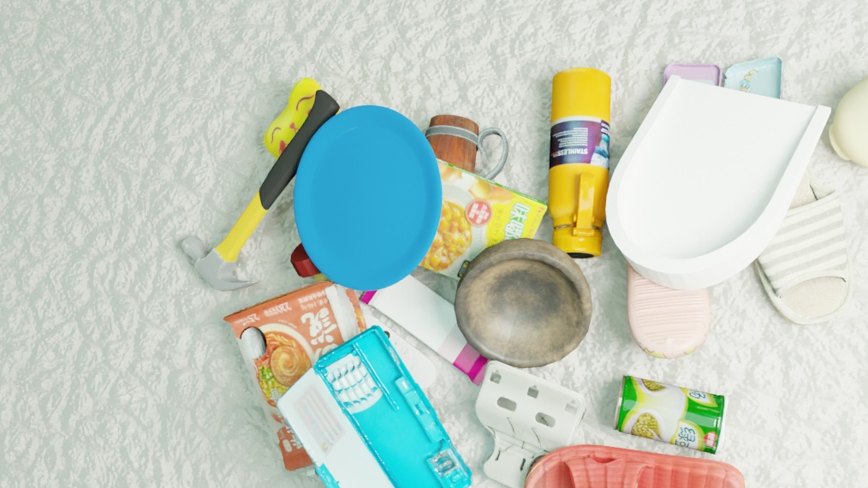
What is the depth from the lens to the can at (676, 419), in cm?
90.5
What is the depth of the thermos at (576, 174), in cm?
98.0
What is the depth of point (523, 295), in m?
0.908
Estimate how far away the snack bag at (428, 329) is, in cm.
101.8
